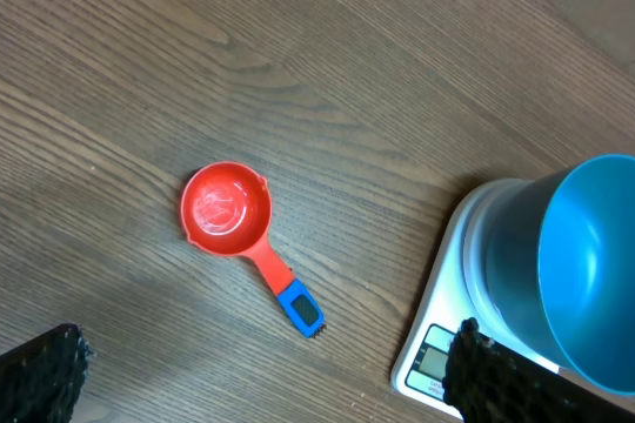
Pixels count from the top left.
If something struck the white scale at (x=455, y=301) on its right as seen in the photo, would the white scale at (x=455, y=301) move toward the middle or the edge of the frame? the middle
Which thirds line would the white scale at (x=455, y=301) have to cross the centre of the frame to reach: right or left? left
